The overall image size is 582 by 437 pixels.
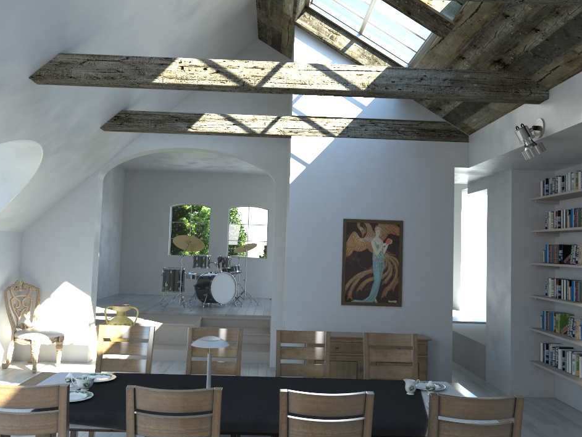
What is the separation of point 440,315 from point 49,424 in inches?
198

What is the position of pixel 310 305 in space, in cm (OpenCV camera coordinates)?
(23, 105, 664)

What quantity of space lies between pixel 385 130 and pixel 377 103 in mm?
352

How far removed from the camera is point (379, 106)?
6.80 metres

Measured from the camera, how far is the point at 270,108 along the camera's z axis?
8.04 m

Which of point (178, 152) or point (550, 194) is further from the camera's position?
point (178, 152)

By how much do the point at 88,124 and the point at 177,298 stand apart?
21.3ft

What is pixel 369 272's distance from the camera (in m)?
6.68

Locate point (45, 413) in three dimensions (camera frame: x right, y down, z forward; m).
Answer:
(-1.18, 0.94, 2.65)

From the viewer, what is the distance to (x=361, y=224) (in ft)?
22.0

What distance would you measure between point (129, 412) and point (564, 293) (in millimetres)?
5212

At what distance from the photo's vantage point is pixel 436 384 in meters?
3.96

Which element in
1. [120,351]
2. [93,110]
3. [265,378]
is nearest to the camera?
[265,378]

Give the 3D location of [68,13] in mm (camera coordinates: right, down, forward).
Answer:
(-1785, -1640, 4355)

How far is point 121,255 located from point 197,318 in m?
4.48

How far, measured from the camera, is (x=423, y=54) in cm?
596

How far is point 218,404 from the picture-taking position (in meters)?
2.68

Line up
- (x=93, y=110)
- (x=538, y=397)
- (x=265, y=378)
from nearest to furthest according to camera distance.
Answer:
(x=265, y=378)
(x=93, y=110)
(x=538, y=397)

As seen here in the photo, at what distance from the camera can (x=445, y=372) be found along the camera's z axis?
6.65 m

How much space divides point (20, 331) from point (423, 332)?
17.1ft

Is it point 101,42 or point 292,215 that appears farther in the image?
point 292,215

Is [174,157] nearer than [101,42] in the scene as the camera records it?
No

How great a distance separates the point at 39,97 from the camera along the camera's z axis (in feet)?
16.7
